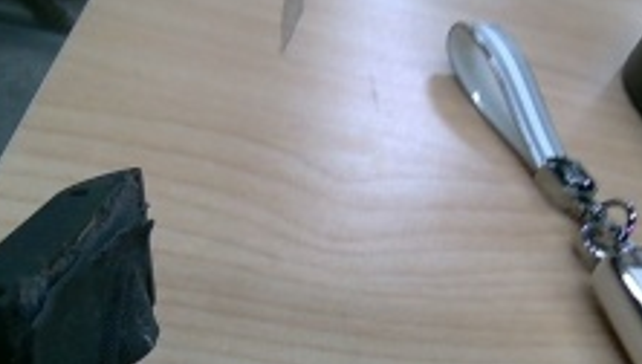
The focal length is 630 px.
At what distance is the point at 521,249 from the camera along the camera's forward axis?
188 millimetres

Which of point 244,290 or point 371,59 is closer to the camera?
point 244,290

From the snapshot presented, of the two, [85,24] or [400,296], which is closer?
[400,296]

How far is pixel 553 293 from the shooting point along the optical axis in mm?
178

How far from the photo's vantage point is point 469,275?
0.573ft

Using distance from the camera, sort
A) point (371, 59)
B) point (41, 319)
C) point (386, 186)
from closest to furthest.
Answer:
point (41, 319) → point (386, 186) → point (371, 59)

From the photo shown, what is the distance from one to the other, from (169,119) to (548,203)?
12.7 cm

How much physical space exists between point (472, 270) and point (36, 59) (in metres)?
1.22

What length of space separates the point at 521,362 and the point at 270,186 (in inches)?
3.25

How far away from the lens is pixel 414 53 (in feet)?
0.87

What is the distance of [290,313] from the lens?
14.9 cm

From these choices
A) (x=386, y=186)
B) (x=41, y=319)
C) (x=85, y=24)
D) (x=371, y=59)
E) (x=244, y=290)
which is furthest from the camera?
(x=371, y=59)

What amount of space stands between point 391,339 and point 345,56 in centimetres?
13.0

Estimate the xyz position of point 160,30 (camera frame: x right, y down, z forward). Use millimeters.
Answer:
(-57, -54, 226)

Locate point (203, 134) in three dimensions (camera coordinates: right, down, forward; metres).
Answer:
(-0.035, -0.014, 0.189)

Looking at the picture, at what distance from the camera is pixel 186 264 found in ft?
0.50

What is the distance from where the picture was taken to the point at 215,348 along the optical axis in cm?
13.7

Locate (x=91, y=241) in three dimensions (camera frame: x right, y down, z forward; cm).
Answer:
(-2.8, 0.7, 7.9)

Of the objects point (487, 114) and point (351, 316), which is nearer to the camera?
point (351, 316)

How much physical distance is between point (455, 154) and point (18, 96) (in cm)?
108.6

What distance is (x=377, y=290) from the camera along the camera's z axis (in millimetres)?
162

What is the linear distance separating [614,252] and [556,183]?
3.3 cm

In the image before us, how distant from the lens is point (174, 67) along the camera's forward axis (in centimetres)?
21.1
